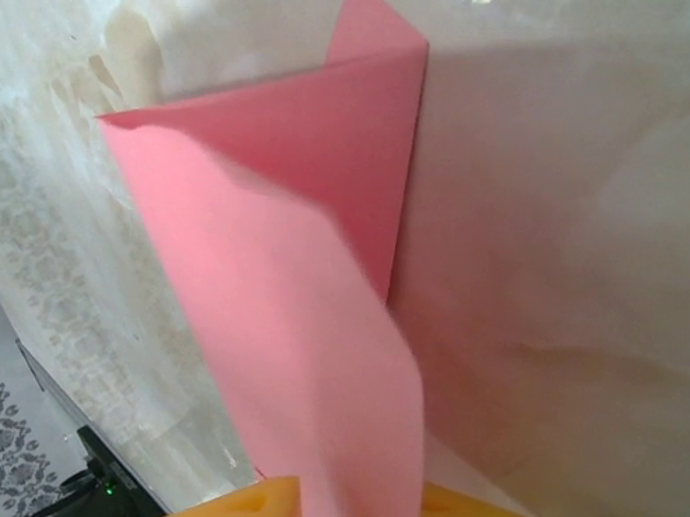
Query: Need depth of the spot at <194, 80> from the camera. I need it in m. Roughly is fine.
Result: about 0.11 m
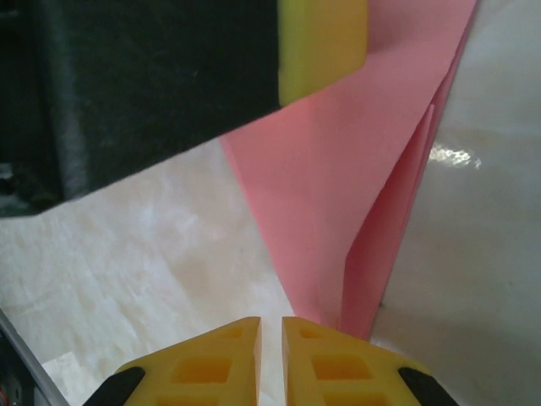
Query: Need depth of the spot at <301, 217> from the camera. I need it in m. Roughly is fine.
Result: about 0.11 m
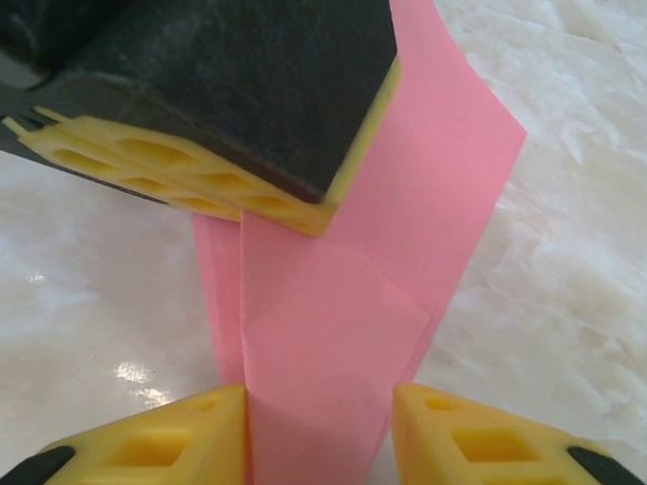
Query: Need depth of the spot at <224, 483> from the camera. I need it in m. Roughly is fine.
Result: about 0.07 m
